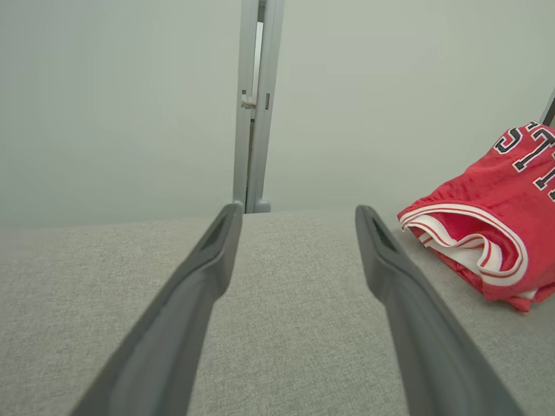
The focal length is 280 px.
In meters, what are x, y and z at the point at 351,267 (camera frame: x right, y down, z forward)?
(0.083, 0.065, 0.312)

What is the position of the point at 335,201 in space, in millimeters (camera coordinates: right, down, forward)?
(166, -21, 802)

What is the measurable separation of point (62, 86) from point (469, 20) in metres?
0.916

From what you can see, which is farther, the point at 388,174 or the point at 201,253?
the point at 388,174

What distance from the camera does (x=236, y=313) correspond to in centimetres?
24.3

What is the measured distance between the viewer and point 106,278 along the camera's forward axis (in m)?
0.266

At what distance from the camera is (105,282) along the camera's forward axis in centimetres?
26.1

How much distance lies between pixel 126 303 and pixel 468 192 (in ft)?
1.276

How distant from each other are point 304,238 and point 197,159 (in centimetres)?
37.6

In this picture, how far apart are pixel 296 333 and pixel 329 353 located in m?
0.030

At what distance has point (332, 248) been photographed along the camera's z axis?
34.4 centimetres

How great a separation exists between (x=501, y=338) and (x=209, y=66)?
60.5 centimetres

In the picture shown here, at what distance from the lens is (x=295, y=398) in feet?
0.616

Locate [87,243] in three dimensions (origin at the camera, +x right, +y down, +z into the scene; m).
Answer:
(-0.206, 0.038, 0.314)

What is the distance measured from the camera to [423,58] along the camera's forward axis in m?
0.669

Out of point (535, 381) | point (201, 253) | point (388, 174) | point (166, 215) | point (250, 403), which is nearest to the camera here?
point (201, 253)

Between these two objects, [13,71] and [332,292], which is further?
[13,71]

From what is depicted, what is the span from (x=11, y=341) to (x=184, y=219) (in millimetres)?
214

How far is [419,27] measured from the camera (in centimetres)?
62.9

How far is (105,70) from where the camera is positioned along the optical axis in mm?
505

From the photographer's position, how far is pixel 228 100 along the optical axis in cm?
59.2

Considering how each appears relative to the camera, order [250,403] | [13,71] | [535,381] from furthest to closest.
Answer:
[13,71] → [535,381] → [250,403]

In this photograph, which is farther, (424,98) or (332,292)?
(424,98)
